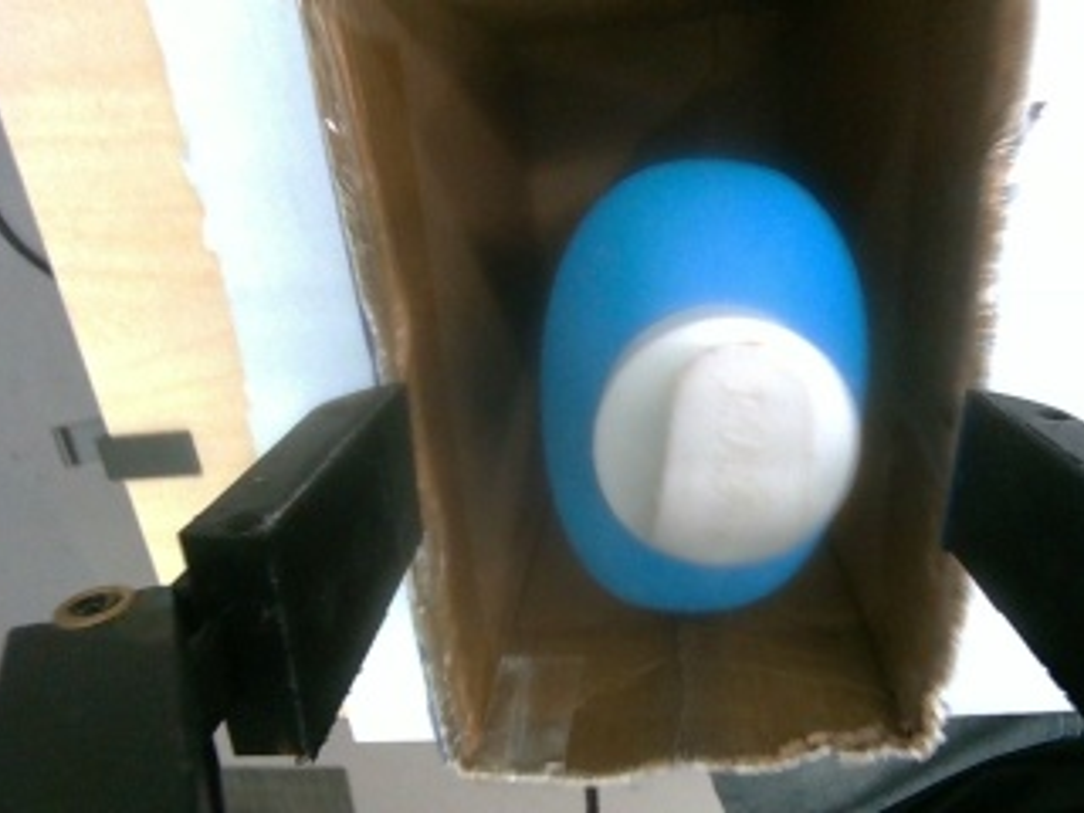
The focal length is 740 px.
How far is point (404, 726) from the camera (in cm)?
35.6
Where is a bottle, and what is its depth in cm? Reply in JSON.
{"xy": [689, 255], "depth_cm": 10.3}
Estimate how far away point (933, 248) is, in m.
0.127
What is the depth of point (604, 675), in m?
0.165
